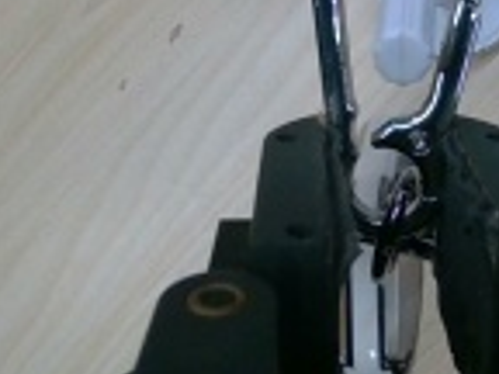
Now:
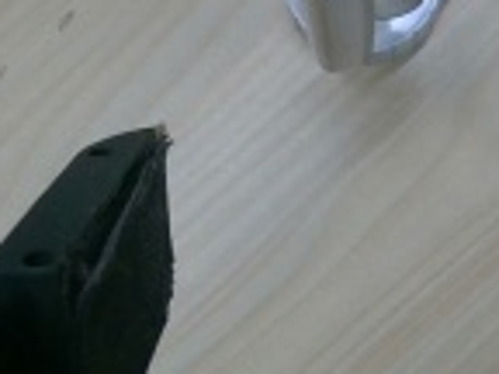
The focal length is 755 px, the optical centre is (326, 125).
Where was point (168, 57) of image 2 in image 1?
[272, 62]
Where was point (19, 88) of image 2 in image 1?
[140, 98]
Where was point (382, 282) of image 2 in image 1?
hidden
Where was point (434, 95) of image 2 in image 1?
out of view
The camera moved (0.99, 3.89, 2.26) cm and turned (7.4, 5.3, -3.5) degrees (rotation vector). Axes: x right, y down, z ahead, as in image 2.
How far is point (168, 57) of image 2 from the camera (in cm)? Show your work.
In image 1: (272, 62)
Lens distortion: small
Corrected for the turn = (272, 62) rotated by (-7.4, -5.3, 3.5) degrees = (202, 154)
Parallax in y = 154 - 57 = 97 px
Pixels from centre = 154 - 125 = 29 px
Depth = (focal length * move down - pixels from centre * move ahead) / parallax = (755 * 3.89 - 29 * 2.26) / 97 = (2936.95 - 65.54) / 97 = 2871.41 / 97 = 29.6 cm
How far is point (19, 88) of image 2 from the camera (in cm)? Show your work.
In image 1: (140, 98)
Lens distortion: small
Corrected for the turn = (140, 98) rotated by (-7.4, -5.3, 3.5) degrees = (62, 182)
Parallax in y = 182 - 88 = 94 px
Pixels from centre = 182 - 125 = 57 px
Depth = (focal length * move down - pixels from centre * move ahead) / parallax = (755 * 3.89 - 57 * 2.26) / 94 = (2936.95 - 128.82) / 94 = 2808.13 / 94 = 29.9 cm
